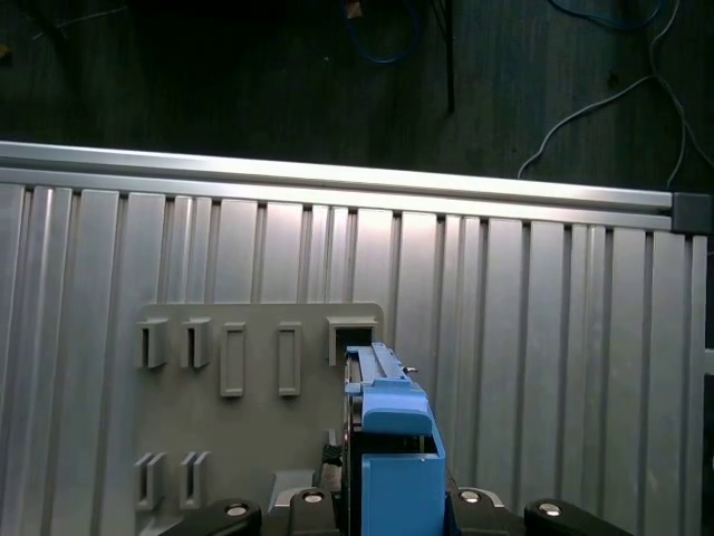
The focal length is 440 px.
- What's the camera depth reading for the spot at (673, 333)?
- Approx. 16.0 inches
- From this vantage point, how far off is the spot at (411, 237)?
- Approx. 15.5 inches
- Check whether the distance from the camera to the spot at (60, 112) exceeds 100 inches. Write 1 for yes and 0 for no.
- 0
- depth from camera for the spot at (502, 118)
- Approx. 50.7 inches
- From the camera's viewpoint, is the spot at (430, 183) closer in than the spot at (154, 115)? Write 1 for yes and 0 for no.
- 1
